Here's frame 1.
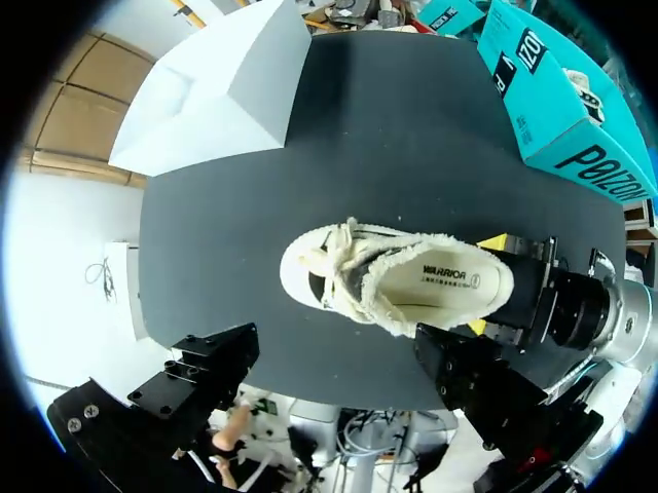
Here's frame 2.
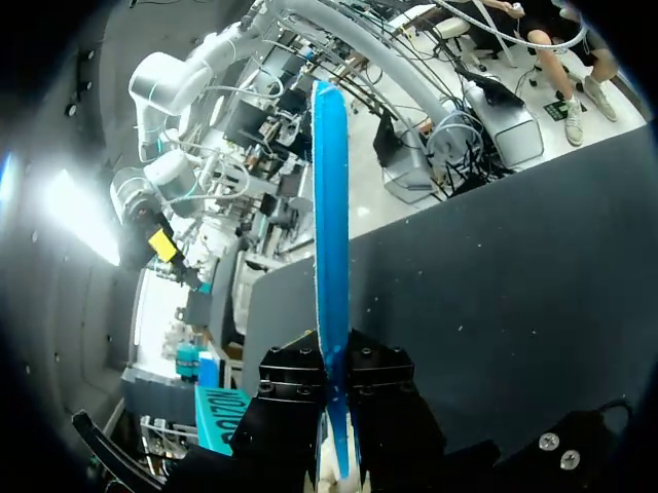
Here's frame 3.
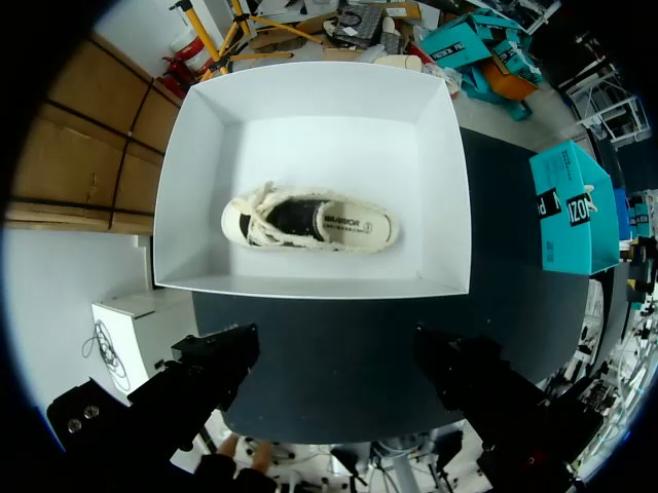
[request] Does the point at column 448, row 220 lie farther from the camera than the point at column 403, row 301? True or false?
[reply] false
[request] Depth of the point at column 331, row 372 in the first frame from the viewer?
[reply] 271 millimeters
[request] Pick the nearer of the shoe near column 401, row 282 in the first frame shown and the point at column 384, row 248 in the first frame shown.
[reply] the point at column 384, row 248 in the first frame shown
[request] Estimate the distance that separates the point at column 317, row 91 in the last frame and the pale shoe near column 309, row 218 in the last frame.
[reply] 207 millimeters
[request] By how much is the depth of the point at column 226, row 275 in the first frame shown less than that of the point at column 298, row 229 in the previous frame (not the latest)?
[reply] 1904 millimeters
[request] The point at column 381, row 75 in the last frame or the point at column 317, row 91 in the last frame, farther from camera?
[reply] the point at column 317, row 91 in the last frame
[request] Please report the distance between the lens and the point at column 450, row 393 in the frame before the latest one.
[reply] 144 millimeters
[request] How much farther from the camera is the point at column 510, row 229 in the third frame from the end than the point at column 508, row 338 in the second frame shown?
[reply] 97 millimeters
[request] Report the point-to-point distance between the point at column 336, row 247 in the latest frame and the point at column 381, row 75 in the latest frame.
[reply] 250 millimeters
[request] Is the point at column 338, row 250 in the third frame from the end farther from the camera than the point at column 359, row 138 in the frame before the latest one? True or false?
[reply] false
